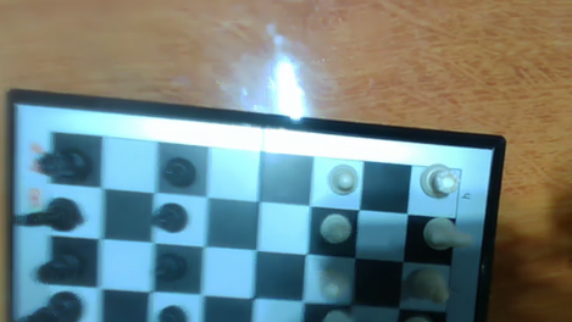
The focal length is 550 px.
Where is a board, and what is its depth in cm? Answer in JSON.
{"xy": [257, 200], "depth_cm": 24.5}
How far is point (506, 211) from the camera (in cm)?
26.8
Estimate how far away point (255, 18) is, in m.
0.250
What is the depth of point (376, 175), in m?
0.248
